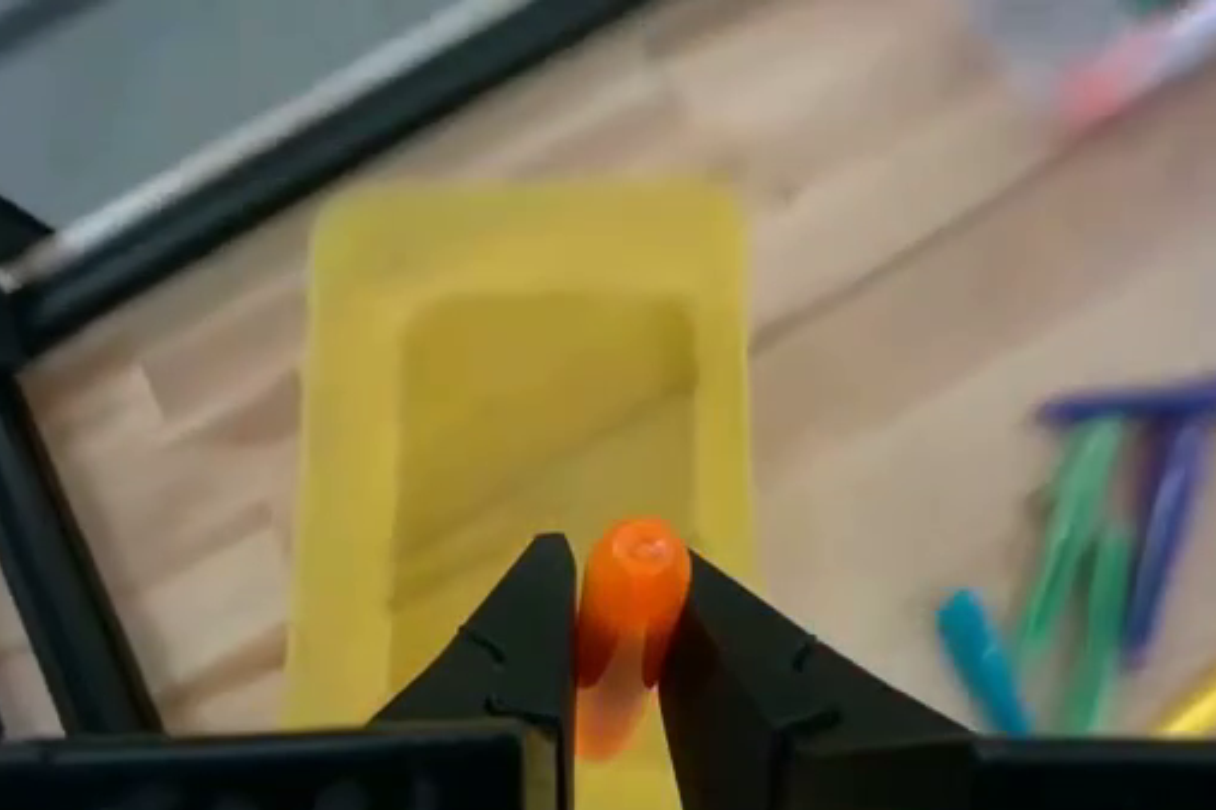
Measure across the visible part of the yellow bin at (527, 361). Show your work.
True size ≈ 16.1 cm
Edge pixels: (302, 457), (749, 451)
Size in the image = sqrt((749 - 302)^2 + (457 - 451)^2) = 447 px
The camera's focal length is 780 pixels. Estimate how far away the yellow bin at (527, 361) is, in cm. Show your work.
Distance = focal length * true size / size in the image = 780 * 16.1 / 447 = 28.1 cm
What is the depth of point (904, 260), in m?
0.28
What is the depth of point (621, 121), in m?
0.30
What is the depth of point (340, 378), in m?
0.29
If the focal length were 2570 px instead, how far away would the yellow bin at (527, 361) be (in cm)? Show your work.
Distance = focal length * true size / size in the image = 2570 * 16.1 / 447 = 92.6 cm
